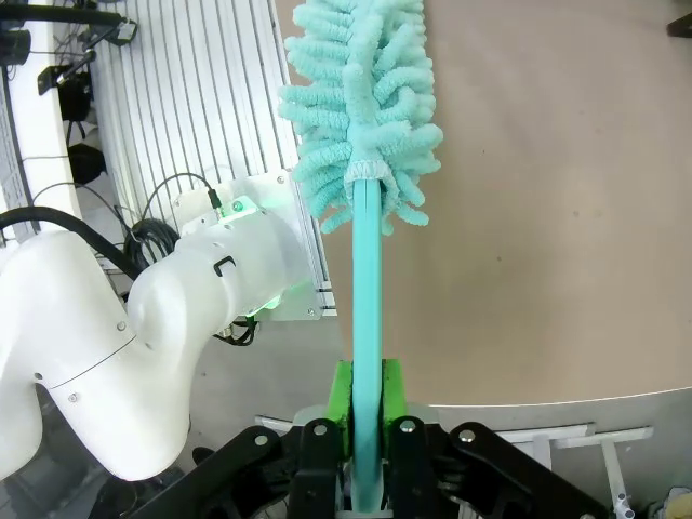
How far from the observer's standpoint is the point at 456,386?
433mm

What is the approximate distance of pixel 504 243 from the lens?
14.16 inches

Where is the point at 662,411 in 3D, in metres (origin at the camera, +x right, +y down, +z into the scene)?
(1.353, 0.608, 1.177)

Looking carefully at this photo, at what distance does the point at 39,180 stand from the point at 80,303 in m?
0.55

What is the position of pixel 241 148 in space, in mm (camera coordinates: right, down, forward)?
(-156, -183, 565)

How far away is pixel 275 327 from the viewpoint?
1.65m

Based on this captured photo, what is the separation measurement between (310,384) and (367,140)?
164.5cm

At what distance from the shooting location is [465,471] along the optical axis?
0.09m

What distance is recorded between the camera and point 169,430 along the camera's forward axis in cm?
33.6

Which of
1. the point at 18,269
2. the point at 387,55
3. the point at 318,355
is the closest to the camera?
the point at 387,55

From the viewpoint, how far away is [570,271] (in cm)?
34.5

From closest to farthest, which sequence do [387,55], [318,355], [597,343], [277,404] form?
[387,55] < [597,343] < [318,355] < [277,404]

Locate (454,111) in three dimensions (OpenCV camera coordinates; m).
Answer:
(0.102, -0.145, 0.332)

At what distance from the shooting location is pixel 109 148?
2.147 ft

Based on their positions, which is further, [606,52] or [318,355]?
[318,355]

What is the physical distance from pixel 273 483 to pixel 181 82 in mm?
640

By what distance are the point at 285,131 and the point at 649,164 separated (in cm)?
46.2

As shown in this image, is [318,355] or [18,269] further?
[318,355]

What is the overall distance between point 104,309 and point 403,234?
0.30 metres

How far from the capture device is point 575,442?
1327 mm

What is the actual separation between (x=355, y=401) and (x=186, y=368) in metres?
0.31

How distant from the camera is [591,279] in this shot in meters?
0.34
